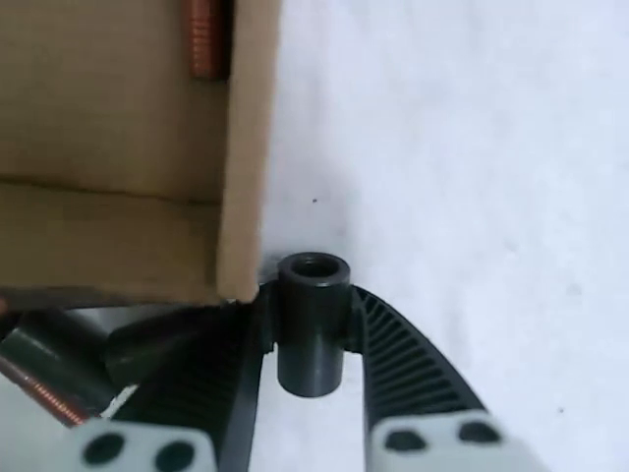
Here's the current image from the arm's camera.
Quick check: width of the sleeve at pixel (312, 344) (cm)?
Somewhere near 1.9cm.

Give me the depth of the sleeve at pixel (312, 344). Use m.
About 0.122m from the camera.

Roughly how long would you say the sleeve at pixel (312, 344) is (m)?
That's around 0.042m.

